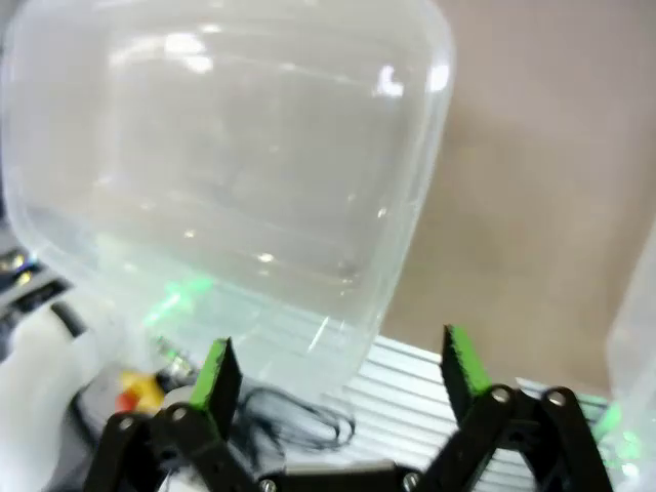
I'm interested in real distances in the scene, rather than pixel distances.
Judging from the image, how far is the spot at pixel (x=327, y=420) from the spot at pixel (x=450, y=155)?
17.8 inches
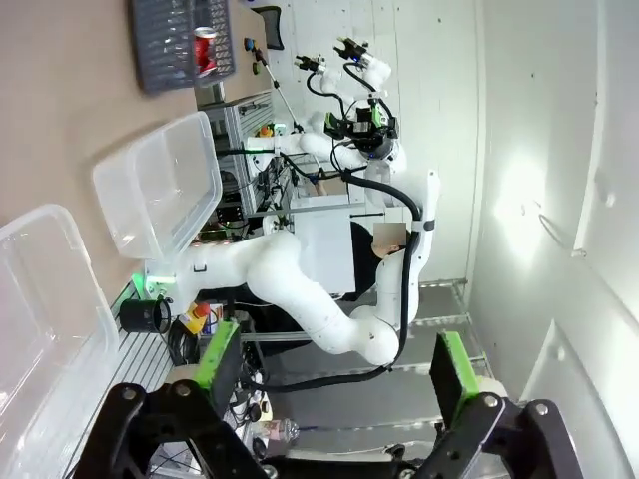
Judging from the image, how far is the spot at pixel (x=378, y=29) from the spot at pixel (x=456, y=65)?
36.2 inches
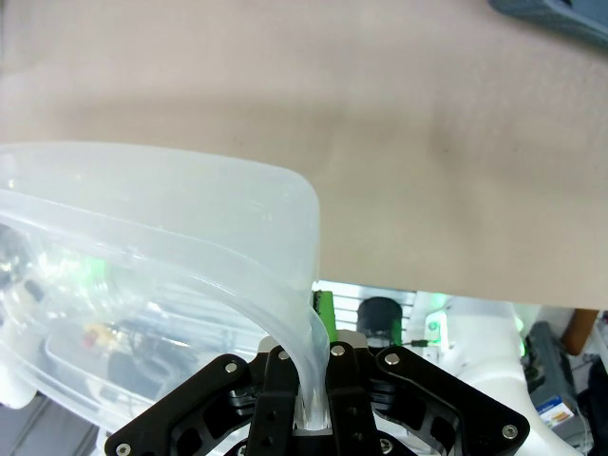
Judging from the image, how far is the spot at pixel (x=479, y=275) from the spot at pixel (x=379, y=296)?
9.6 inches
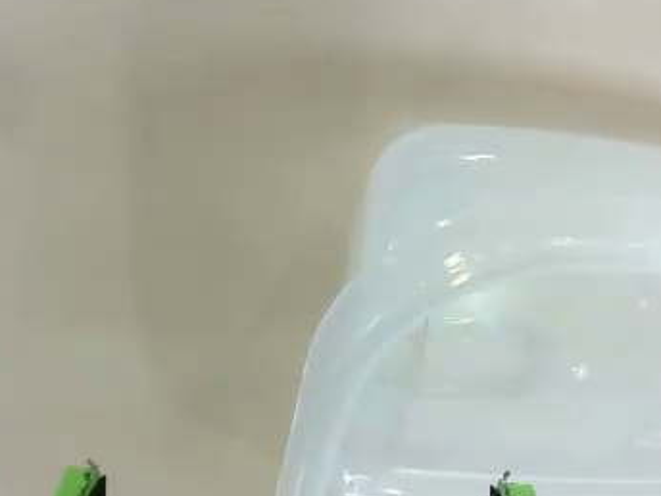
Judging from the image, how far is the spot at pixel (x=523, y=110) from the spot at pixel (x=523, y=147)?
0.4 inches
